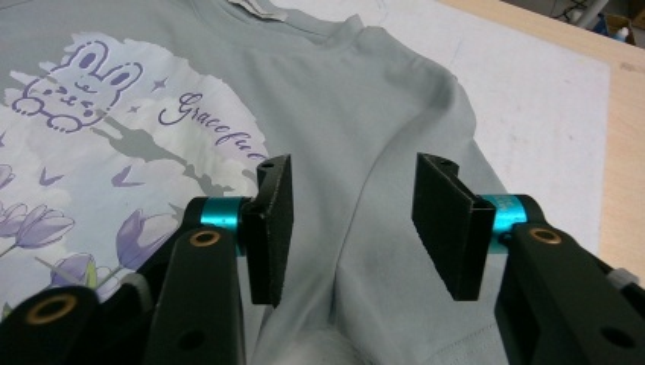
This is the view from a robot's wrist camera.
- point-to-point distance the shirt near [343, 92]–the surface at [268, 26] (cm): 9.6
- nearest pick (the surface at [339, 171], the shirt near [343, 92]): surface at [339, 171]
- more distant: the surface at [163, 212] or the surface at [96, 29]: surface at [96, 29]
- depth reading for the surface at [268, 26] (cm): 28.0
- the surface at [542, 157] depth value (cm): 22.9
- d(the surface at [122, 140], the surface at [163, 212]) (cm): 6.2
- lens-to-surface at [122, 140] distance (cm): 20.7
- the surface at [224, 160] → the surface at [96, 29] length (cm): 17.0
